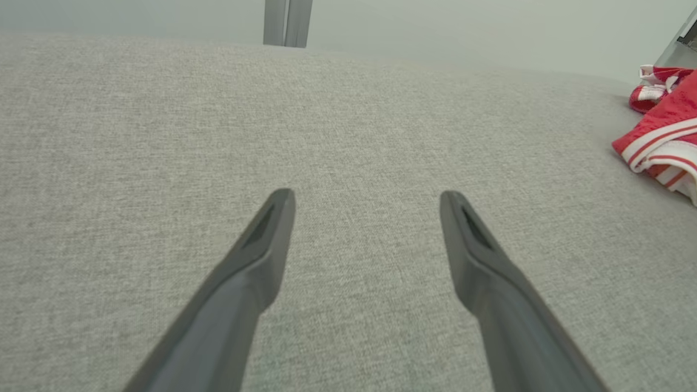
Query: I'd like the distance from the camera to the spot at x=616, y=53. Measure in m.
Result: 0.843m.
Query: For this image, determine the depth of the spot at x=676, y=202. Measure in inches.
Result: 10.0in.
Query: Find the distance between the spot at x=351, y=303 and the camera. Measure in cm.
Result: 14.2cm.
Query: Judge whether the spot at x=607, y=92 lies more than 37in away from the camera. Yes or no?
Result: No.
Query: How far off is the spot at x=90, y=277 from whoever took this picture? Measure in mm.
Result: 129mm.
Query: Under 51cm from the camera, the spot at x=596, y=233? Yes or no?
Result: Yes.
